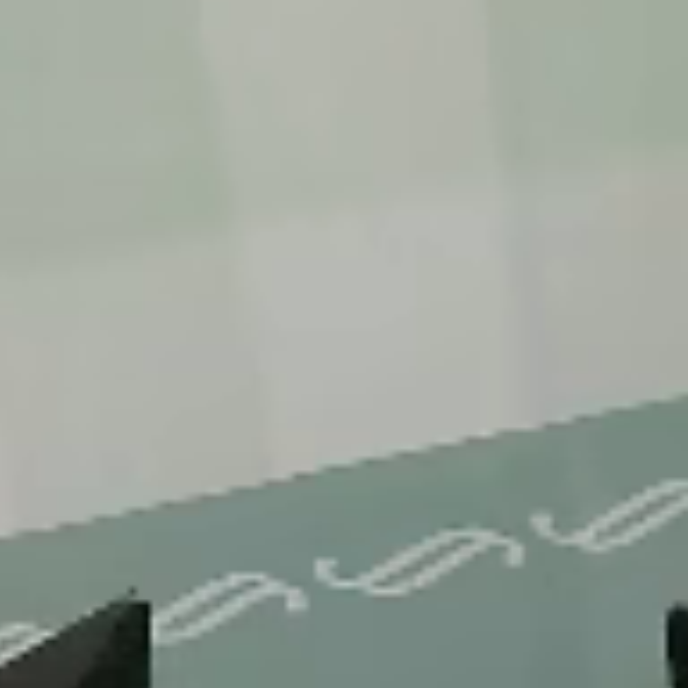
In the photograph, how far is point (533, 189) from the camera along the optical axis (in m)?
0.25

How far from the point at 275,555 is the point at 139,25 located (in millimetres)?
82

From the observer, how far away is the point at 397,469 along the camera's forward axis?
0.859ft

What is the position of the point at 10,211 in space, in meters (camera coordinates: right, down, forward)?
(-0.046, -0.018, 0.242)

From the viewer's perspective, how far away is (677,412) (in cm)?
26.6

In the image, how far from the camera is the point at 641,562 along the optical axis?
273 millimetres

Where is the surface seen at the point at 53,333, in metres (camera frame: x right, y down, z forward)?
(-0.041, -0.001, 0.248)

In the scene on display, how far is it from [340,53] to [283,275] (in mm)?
33

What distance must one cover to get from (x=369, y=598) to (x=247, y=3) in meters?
0.09

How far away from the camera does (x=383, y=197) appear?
24.9 centimetres

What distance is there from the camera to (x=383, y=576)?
267 mm

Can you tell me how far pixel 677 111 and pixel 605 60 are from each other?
1.4cm

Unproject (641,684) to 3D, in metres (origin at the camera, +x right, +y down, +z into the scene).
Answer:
(0.049, 0.056, 0.280)

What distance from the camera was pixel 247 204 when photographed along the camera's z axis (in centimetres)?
24.7

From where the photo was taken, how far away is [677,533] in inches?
10.74

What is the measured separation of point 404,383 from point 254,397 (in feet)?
0.07

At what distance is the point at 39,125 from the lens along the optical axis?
239 millimetres

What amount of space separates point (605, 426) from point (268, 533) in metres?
0.05
